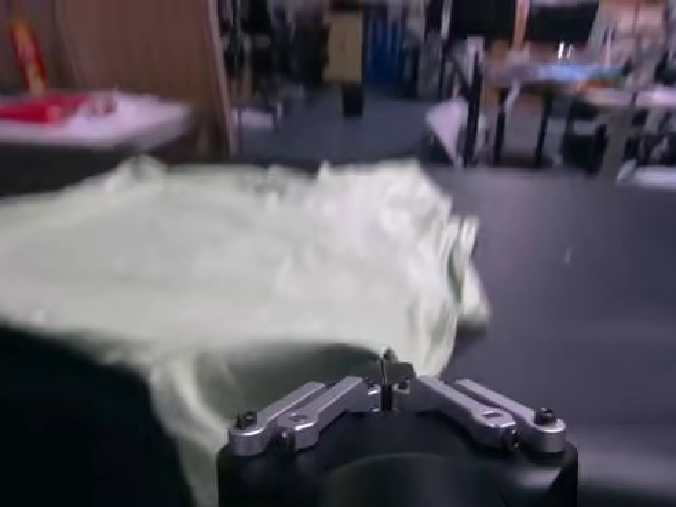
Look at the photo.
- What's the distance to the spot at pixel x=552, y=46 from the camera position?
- 358 cm
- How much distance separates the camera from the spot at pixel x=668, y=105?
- 139 cm
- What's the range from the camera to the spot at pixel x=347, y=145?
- 413 cm
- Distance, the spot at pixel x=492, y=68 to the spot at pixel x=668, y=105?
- 120 cm
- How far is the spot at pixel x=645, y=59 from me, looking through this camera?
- 268 cm
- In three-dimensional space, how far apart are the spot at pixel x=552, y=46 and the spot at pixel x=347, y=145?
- 187 cm
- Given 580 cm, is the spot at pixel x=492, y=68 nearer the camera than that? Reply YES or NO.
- YES
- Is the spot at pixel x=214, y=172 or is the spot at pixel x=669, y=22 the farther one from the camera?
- the spot at pixel x=669, y=22
